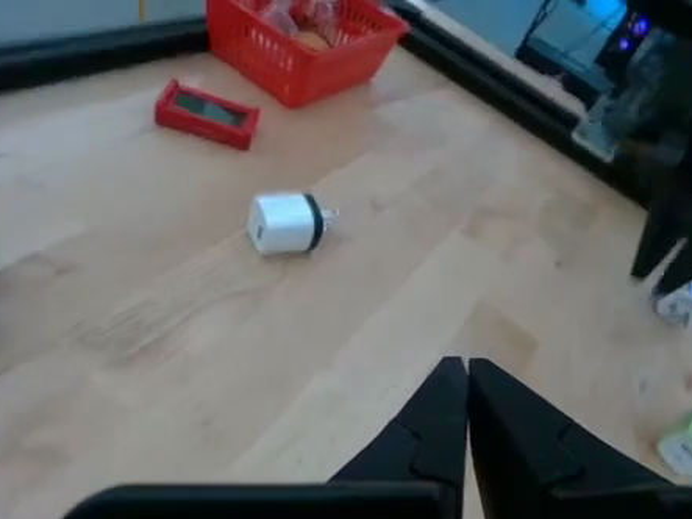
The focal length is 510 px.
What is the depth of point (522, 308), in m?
0.351
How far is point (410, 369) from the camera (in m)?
0.280
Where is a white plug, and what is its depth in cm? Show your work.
Pixel: (291, 221)
Endpoints: (247, 225), (328, 225)
Apparent size = 328 − 247 = 81 px
True size ≈ 4.6 cm
Depth = focal length × true size / apparent size = 510 × 4.6 / 81 = 29.0 cm
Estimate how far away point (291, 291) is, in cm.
28.4
